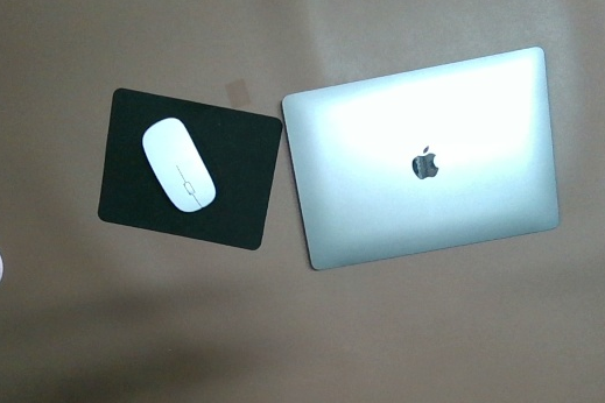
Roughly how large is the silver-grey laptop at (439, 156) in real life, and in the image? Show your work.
Real size ≈ 30.0 cm
Edge pixels: (296, 183), (550, 136)
Size in the image = √((550 - 296)² + (183 - 136)²) = 258 px
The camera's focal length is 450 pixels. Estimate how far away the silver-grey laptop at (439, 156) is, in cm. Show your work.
Distance = focal length · real size / size in the image = 450 · 30.0 / 258 = 52.3 cm
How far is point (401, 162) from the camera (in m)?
0.530
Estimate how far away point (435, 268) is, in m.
0.557
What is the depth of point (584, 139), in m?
0.524
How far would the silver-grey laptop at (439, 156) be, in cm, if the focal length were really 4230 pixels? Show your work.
Distance = focal length · real size / size in the image = 4230 · 30.0 / 258 = 491.9 cm
